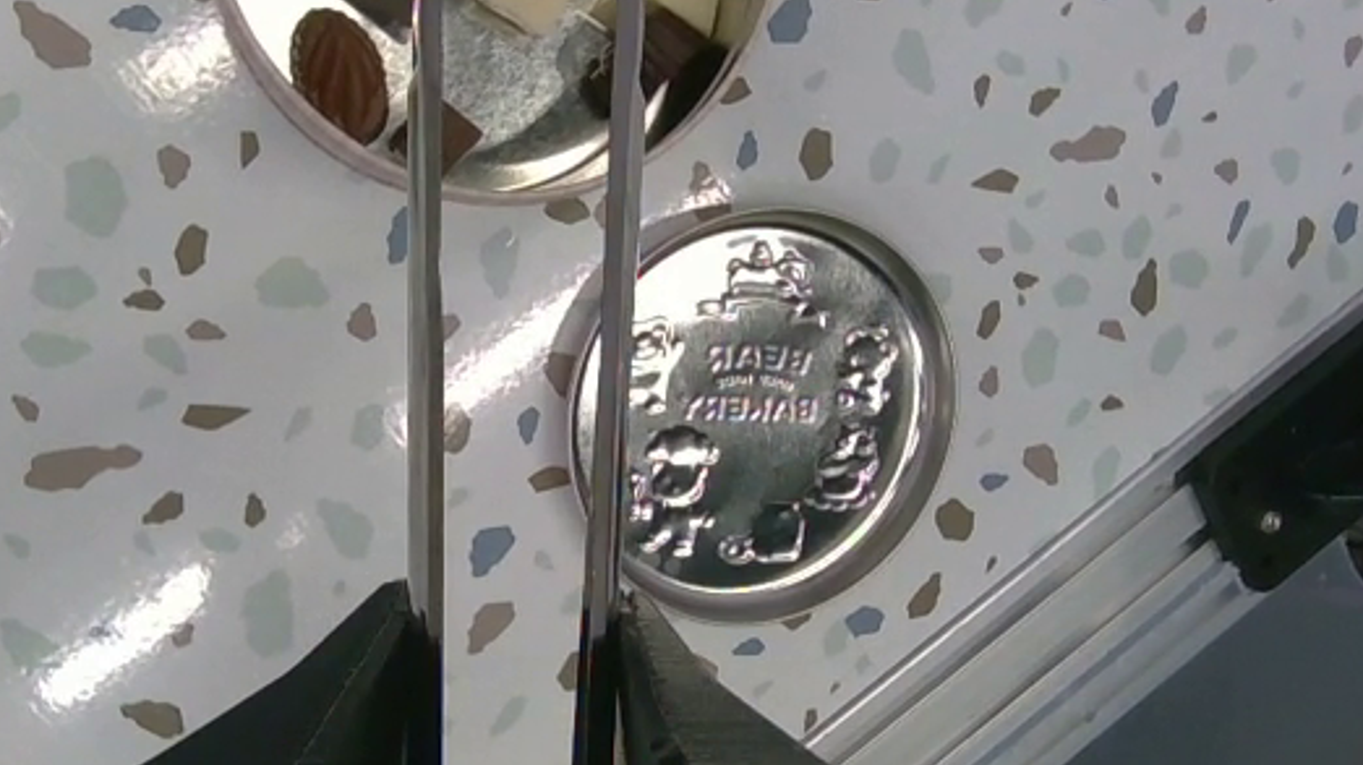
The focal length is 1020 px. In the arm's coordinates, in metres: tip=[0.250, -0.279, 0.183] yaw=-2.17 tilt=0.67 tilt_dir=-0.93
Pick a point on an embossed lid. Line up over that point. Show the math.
Embossed lid: pixel (763, 413)
Going straight down, the gripper lands at: (395, 400)
Offset right in the picture ≈ 0.121 m
Offset up in the picture ≈ -0.009 m
Picture right, in the arm's axes = (cos(yaw), sin(yaw)) = (cos(-2.17), sin(-2.17)) = (-0.564, -0.826)
Picture up, in the arm's axes = (-sin(yaw), cos(yaw)) = (0.826, -0.564)
Move = offset right × picture right + offset up × picture up = 0.121 × (-0.564, -0.826) + (-0.009) × (0.826, -0.564) = (-0.076, -0.095) m
Target = tip + move = (0.250, -0.279) + (-0.076, -0.095) = (0.174, -0.374) m
Length of the move = √((-0.076)² + (-0.095)²) = 0.122 m
Lined up to begin with (within 0.02 m)? 0.122 ≥ 0.02, so no
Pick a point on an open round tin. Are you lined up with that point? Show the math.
Open round tin: pixel (254, 61)
Going straight down, the gripper lands at: (395, 400)
Offset right in the picture ≈ -0.036 m
Offset up in the picture ≈ 0.089 m
Picture right, in the arm's axes = (cos(yaw), sin(yaw)) = (cos(-2.17), sin(-2.17)) = (-0.564, -0.826)
Picture up, in the arm's axes = (-sin(yaw), cos(yaw)) = (0.826, -0.564)
Move = offset right × picture right + offset up × picture up = -0.036 × (-0.564, -0.826) + 0.089 × (0.826, -0.564) = (0.094, -0.020) m
Target = tip + move = (0.250, -0.279) + (0.094, -0.020) = (0.344, -0.299) m
Length of the move = √(0.094² + (-0.020)²) = 0.096 m
Lined up (within 0.02 m)? 0.096 ≥ 0.02, so no
